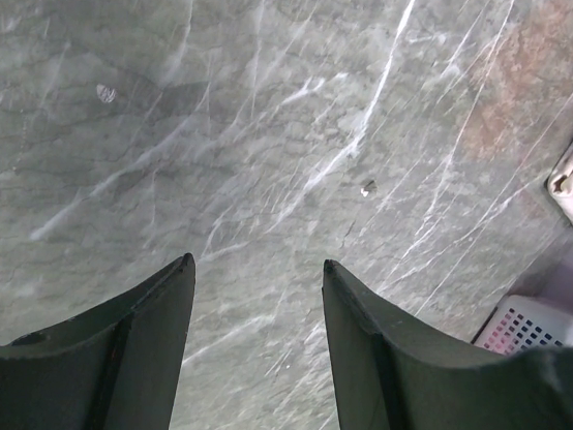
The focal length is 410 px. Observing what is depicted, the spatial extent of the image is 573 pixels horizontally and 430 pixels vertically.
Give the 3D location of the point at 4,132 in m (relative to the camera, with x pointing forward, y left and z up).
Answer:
(0.138, 0.099, 0.029)

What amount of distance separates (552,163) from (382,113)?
0.314 meters

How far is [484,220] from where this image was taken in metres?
0.419

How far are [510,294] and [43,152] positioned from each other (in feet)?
2.121

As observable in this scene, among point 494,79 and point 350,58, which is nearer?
point 350,58

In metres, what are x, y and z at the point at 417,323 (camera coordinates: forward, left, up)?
(0.090, -0.029, -0.024)

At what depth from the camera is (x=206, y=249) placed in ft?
0.717

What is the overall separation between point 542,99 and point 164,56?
0.346m

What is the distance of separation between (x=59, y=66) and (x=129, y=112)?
2.9 cm

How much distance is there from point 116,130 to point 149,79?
0.025 m

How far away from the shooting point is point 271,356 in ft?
1.011

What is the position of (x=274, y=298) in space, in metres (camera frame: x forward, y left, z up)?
(0.275, 0.008, -0.057)

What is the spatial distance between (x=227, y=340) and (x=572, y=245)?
0.669 metres

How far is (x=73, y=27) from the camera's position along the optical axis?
0.135 metres

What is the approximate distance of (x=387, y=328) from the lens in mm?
85

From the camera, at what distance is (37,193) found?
0.154 metres

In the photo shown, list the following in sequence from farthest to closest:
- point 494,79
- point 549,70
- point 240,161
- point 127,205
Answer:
point 549,70
point 494,79
point 240,161
point 127,205

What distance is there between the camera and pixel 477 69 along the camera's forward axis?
28.5 cm

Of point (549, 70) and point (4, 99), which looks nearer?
point (4, 99)

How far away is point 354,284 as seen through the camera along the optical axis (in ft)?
0.381

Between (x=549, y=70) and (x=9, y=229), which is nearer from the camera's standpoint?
(x=9, y=229)

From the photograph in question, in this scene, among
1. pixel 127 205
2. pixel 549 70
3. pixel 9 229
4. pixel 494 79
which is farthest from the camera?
pixel 549 70

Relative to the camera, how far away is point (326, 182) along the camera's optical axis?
249 millimetres
